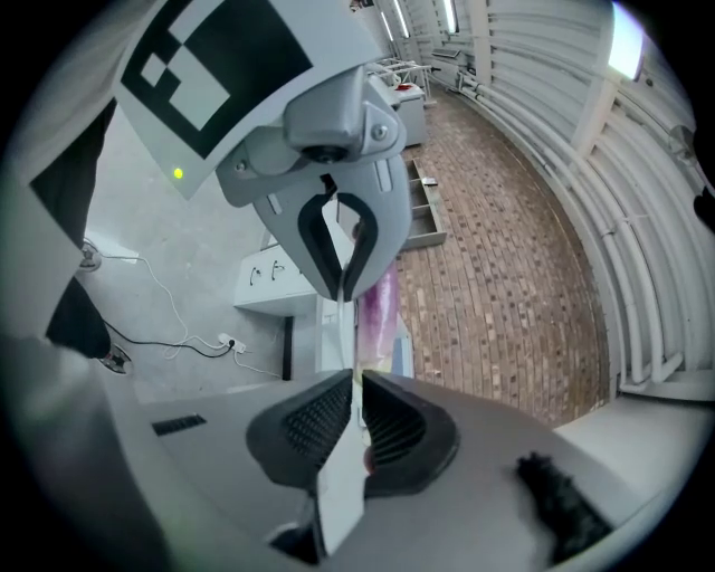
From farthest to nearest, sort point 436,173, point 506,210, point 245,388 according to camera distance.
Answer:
point 436,173, point 506,210, point 245,388

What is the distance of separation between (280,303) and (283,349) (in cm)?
56.6

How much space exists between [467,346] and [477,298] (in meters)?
0.298

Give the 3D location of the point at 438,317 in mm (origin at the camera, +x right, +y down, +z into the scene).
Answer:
(489, 204, 966)

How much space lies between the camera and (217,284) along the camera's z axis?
80.5 centimetres

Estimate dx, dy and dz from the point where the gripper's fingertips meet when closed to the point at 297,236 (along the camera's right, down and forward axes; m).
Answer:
(-0.036, -0.087, 0.006)

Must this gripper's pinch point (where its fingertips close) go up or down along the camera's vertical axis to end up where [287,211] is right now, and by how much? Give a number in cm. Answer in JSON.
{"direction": "up", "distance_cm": 10.2}

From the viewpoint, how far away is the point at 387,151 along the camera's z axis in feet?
0.244

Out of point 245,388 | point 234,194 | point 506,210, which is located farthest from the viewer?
point 506,210

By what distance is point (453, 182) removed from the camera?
1217 millimetres

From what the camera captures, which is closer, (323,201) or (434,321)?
(323,201)

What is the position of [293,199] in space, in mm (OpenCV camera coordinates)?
(-43, -56, 99)

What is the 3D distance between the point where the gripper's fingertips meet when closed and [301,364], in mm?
1217

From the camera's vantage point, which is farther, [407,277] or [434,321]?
[407,277]

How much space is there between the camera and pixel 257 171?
0.076 meters

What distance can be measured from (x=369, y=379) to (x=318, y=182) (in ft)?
0.377

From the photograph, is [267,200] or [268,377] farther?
[268,377]

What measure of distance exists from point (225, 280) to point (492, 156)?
2456 mm

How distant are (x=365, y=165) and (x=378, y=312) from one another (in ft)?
0.358

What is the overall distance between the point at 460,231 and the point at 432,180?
574mm

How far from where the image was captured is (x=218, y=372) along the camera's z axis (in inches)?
27.70

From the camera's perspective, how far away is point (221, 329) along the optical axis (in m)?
0.787

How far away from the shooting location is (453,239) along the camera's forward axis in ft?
3.536

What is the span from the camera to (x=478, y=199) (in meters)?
1.091

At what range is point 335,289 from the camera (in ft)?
0.454

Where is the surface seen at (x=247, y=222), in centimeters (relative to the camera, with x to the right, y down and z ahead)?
(-78.2, -43.5, 102.6)

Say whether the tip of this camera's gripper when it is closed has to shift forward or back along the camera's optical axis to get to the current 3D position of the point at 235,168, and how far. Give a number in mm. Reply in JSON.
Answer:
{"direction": "back", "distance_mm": 33}
